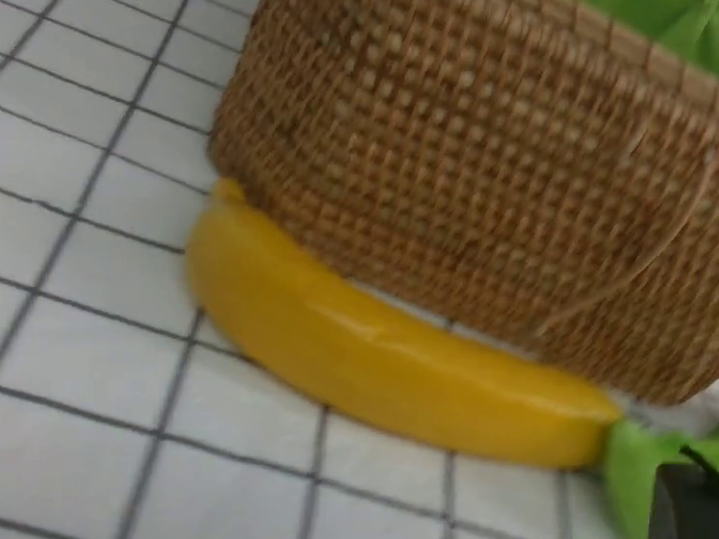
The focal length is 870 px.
<question>How far does the surface at column 177, row 163 sit from the surface at column 46, row 303? Report lengths in cm.</question>
<answer>~10.4 cm</answer>
<question>What distance separates the surface at column 306, row 409 from the camera? Report lengths in cm.</question>
<answer>~30.0 cm</answer>
<question>Find the banana and give the pixel. Answer "null" if you can't see it.</question>
<answer>column 379, row 363</answer>
<question>Point to a wicker basket, then give the depth in cm. Answer "null" if you can't see it.</question>
<answer>column 506, row 169, 29.7 cm</answer>
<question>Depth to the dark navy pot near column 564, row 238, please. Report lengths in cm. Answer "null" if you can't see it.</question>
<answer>null</answer>
